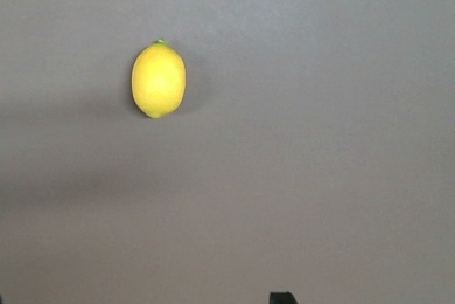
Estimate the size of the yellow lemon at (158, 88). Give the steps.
Actual span ≈ 8.8 cm
Endpoints: (158, 41), (158, 117)
Span in the image = 117 − 41 = 76 px
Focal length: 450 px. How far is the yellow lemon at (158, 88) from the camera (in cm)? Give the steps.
Distance from the camera = focal length × actual span / span in the image = 450 × 8.8 / 76 = 52.1 cm
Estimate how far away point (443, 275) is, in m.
0.630
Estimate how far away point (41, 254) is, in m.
0.613
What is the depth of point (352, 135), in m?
0.587
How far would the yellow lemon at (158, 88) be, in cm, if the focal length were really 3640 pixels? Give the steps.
Distance from the camera = focal length × actual span / span in the image = 3640 × 8.8 / 76 = 421.5 cm
